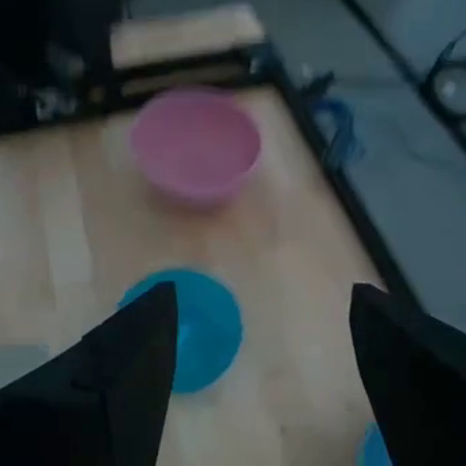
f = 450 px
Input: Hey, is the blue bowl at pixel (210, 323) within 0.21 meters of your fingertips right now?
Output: no
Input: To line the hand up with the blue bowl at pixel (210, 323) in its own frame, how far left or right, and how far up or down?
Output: left by 0.017 meters; down by 0.195 meters
